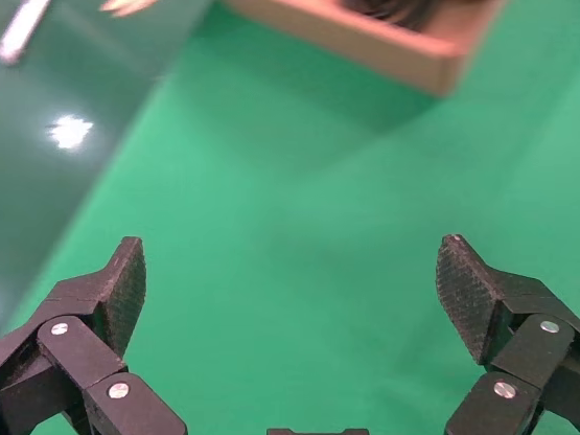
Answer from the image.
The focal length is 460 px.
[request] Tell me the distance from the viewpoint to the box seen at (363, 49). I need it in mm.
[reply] 293
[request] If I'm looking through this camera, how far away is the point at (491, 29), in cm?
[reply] 29.1
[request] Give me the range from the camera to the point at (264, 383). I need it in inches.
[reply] 11.7
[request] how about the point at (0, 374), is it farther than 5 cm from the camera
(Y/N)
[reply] Y
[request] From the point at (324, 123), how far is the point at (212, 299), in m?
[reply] 0.146
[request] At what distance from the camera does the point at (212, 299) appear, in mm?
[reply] 322
